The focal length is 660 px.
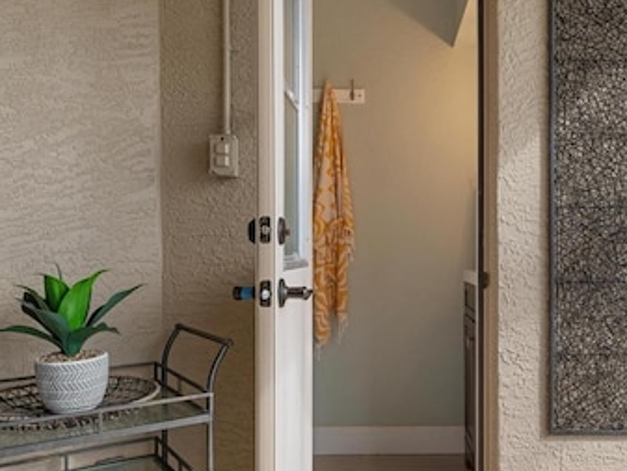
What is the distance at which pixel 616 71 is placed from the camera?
1.86m

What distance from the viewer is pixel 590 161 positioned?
1.87 m

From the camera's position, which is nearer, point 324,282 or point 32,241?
point 32,241

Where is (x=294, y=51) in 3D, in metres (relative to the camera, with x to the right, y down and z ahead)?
(-0.05, -0.53, 1.94)

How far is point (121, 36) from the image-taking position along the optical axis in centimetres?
197

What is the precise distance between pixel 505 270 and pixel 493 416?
1.50 feet

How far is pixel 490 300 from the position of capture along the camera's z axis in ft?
6.53

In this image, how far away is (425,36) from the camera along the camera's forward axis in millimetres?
3318

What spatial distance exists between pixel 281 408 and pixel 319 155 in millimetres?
1839

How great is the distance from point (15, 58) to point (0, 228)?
0.45 meters

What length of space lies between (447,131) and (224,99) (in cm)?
165

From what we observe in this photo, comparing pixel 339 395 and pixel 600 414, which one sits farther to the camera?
pixel 339 395

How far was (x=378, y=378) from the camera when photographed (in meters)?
3.37

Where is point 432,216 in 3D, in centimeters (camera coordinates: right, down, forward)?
(62, -10, 335)

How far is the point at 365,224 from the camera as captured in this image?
11.1 feet

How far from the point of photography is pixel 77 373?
1.45 m

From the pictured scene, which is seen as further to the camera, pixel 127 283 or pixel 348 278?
pixel 348 278

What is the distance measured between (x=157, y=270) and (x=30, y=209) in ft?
1.19

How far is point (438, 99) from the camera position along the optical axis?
10.9 ft

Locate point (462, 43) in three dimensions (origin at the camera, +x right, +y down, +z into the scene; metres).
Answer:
(0.76, -0.97, 3.30)

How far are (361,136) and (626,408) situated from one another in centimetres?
195
